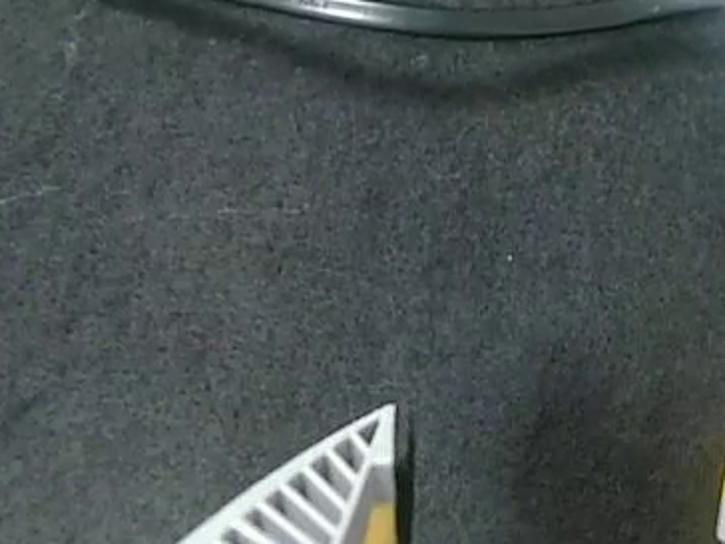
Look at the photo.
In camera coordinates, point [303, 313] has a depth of 6.6 inches.
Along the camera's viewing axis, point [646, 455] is 6.0 inches out.
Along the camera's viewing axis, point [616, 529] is 5.9 inches out.
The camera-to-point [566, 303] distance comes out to 6.2 inches.
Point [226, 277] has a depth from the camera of 6.7 inches.
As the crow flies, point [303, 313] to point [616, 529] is 2.6 inches.
